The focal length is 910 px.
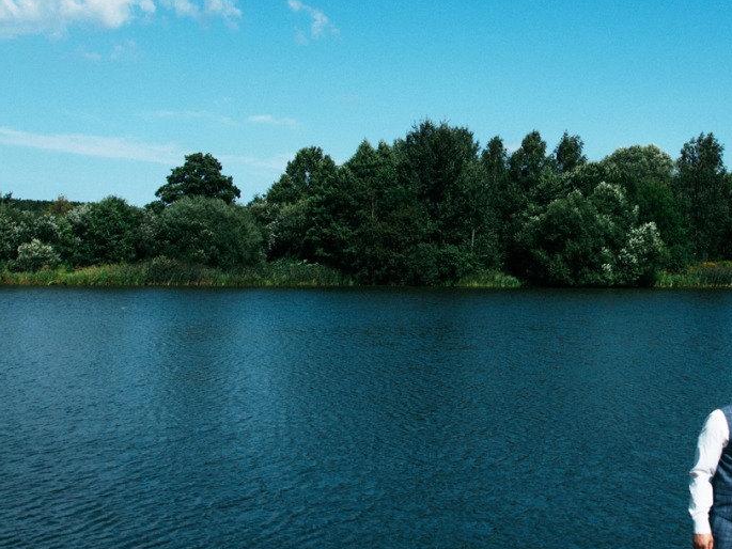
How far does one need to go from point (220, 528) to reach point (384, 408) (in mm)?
8108

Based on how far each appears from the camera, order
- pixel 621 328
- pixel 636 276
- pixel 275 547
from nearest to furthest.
pixel 275 547 → pixel 621 328 → pixel 636 276

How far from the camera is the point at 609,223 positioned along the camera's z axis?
59333mm

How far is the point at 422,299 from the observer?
51.5 meters

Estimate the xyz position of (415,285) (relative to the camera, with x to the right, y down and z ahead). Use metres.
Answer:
(3.54, 0.74, 62.70)

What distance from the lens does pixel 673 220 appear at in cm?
6283

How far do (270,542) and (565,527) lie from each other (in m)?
3.97

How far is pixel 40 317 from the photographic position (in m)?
42.4

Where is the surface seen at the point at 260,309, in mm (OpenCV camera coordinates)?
(-4980, 1632, 46736)

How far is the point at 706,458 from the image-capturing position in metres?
5.09

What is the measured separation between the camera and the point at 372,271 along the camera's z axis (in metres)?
63.0

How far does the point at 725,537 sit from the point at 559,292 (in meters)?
52.9

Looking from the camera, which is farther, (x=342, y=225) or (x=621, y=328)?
(x=342, y=225)

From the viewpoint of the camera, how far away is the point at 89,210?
67.7m

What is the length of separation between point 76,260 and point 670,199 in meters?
42.1

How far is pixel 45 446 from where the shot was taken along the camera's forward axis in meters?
18.3

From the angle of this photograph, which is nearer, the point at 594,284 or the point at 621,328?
the point at 621,328

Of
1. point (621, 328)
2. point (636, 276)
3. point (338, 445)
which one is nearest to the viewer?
point (338, 445)

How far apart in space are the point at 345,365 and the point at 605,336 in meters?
11.1

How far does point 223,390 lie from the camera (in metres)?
24.0

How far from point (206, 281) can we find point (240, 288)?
2.66 meters

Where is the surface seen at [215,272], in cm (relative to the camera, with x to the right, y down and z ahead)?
(-968, -24, 6329)

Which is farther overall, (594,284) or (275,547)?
(594,284)
